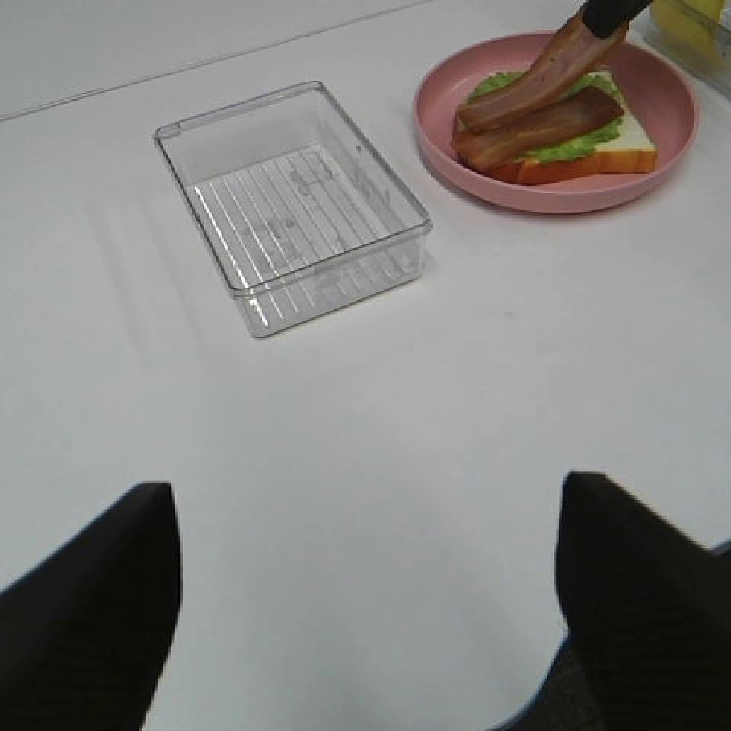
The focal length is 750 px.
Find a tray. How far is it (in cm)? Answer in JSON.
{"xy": [312, 227], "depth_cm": 54.2}
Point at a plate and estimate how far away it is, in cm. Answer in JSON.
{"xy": [661, 99], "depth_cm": 58.5}
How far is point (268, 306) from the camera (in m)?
0.461
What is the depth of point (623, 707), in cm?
9.7
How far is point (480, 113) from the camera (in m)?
0.545
